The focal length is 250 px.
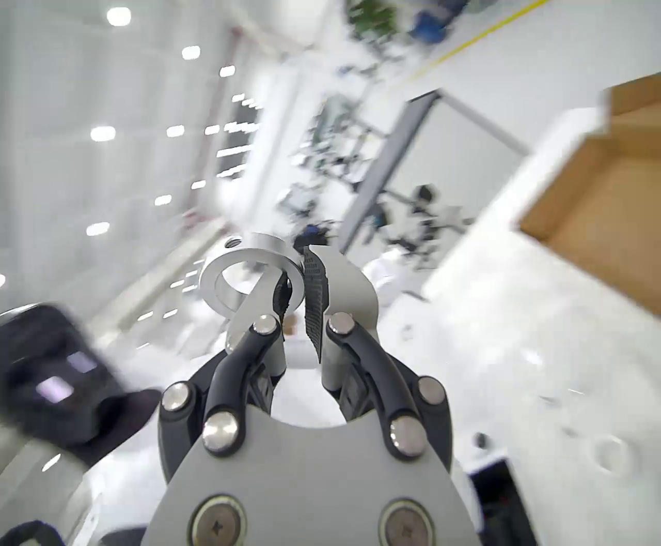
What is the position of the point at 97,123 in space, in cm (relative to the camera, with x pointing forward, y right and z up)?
(287.6, -271.9, 178.7)

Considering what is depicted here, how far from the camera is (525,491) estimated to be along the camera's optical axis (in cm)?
33.9

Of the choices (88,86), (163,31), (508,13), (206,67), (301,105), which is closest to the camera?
(508,13)

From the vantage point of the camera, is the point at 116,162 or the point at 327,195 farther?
the point at 327,195

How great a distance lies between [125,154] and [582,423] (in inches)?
191.82

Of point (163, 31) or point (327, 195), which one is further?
point (327, 195)

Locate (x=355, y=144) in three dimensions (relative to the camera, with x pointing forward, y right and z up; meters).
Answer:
(4.425, 0.640, 2.237)

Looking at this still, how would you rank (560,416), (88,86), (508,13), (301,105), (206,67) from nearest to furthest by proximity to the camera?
(560,416), (508,13), (88,86), (206,67), (301,105)

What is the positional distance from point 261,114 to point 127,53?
2.694 metres

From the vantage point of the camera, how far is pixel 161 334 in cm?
556.9

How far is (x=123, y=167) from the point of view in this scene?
354.6 cm

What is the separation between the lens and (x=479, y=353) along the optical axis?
0.527 meters

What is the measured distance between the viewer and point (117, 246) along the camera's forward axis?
409.9 cm

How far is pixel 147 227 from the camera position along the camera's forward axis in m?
4.623

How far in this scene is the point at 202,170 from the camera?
552.5cm

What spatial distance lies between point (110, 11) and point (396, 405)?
4275mm

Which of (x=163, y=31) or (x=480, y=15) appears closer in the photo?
(x=480, y=15)

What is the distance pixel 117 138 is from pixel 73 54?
1103 millimetres

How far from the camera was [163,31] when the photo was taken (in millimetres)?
3074

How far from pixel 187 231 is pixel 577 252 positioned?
22.129 feet

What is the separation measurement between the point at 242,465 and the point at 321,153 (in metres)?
5.241

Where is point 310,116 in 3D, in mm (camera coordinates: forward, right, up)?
(5050, -197, 3144)

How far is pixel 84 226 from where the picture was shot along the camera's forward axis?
3360 millimetres
